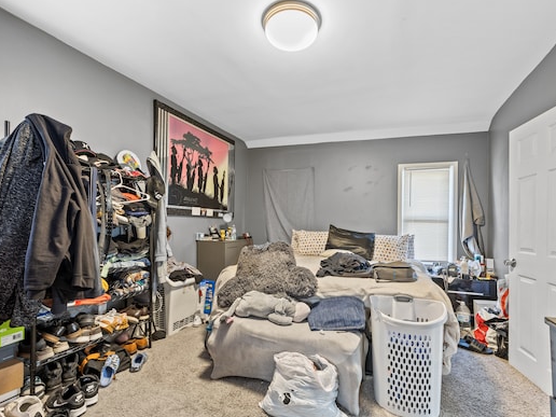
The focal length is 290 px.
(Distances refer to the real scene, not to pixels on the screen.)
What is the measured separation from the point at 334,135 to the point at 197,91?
2164mm

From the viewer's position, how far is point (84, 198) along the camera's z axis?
145cm

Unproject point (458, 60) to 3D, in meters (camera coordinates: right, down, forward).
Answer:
(1.46, -1.19, 2.28)

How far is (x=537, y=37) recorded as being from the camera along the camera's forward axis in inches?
76.9

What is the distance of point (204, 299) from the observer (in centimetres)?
326

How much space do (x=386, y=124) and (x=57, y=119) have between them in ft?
11.7

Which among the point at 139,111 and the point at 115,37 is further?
the point at 139,111

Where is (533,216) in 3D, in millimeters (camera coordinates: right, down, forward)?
(1842, 56, 1982)

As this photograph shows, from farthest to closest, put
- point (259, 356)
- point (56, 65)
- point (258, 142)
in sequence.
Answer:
1. point (258, 142)
2. point (56, 65)
3. point (259, 356)

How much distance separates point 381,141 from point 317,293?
2.80 metres

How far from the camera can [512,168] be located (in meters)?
2.27

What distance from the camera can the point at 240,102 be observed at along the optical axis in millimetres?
3278

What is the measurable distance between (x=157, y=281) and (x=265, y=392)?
4.39 feet

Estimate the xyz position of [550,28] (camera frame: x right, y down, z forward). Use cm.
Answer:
(181, -119, 186)

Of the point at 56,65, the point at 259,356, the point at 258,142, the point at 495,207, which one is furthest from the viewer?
the point at 258,142

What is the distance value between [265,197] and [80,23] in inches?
123

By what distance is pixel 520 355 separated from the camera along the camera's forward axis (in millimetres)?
2023

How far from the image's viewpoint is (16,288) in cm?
130

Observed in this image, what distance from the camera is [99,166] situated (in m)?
2.05

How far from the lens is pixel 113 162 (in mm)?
2382

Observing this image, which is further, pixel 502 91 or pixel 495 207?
pixel 495 207

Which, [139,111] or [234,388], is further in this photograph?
[139,111]

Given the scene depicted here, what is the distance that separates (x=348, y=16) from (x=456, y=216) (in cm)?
303
